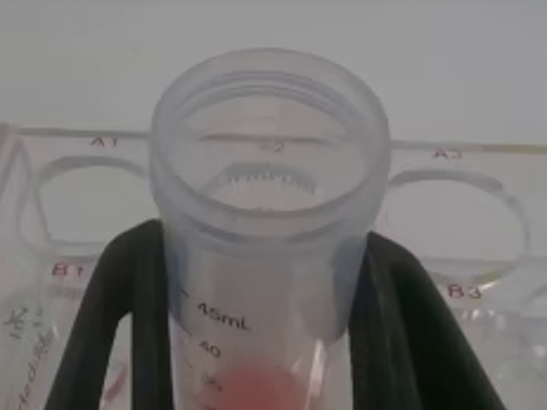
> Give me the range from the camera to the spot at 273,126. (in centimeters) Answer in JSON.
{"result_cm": 11.8}
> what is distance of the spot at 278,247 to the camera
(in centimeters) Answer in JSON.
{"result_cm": 10.6}
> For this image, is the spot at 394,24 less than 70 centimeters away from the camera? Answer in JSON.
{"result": true}
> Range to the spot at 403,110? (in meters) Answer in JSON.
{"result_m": 0.290}
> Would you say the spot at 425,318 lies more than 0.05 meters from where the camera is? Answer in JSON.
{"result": true}
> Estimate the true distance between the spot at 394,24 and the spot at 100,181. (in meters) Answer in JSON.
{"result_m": 0.142}
